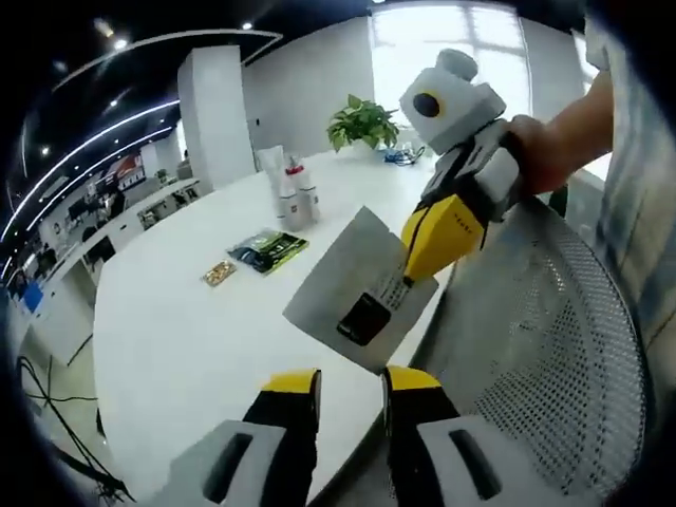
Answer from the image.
Does the potted plant at pixel (363, 123) lie farther from the camera than the white table at pixel (181, 339)?
[A] Yes [B] No
[A] Yes
Compute the depth of the grey card at pixel (358, 290) in camera coordinates.
[A] 0.10 m [B] 0.14 m
[A] 0.10 m
What's the z-distance of the green packet at pixel (270, 250) from the camera?
[A] 0.73 m [B] 0.40 m [C] 0.22 m [D] 0.12 m
[B] 0.40 m
is the camera less than 0.05 m away from the point at (335, 342)
[A] Yes [B] No
[B] No
Find the distance between the small gold packet at pixel (219, 273) and the camera.
[A] 0.79 m [B] 0.36 m
[B] 0.36 m
Can you see whether the point at (229, 149) or the point at (259, 225) is farther from the camera?
[A] the point at (259, 225) [B] the point at (229, 149)
[B] the point at (229, 149)
